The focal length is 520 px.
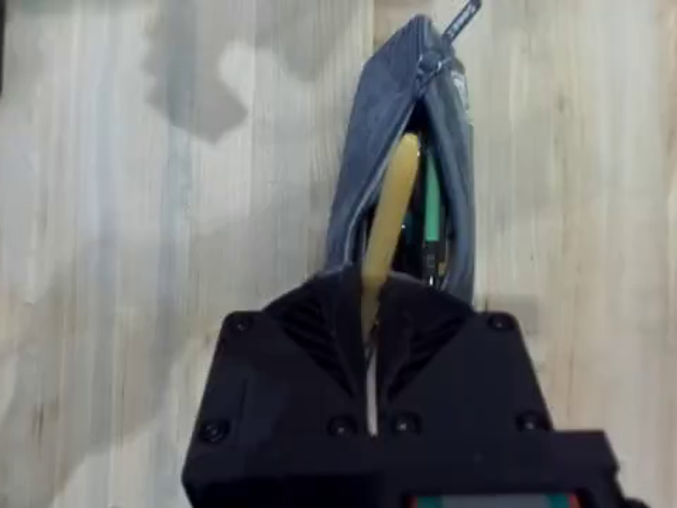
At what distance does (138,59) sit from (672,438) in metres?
0.495

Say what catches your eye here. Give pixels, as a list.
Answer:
- yellow pen (389, 212)

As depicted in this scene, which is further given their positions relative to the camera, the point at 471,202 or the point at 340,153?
the point at 340,153

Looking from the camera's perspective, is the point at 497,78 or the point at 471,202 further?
the point at 497,78

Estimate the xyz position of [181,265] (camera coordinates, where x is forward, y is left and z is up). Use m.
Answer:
(0.400, 0.119, -0.009)

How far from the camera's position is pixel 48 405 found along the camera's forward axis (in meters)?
0.404

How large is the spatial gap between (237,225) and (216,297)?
57 millimetres

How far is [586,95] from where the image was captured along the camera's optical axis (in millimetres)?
384

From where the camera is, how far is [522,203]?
1.262ft

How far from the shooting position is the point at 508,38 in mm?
389

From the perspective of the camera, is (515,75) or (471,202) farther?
(515,75)

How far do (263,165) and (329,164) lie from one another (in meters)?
0.051

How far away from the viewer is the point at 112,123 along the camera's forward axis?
406mm

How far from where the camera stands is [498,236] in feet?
1.263

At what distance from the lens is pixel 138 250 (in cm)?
40.2

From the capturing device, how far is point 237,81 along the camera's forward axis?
1.315ft

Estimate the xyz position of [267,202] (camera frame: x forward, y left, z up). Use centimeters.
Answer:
(39.7, 5.4, 3.9)

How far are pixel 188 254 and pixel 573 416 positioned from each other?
1.030 ft
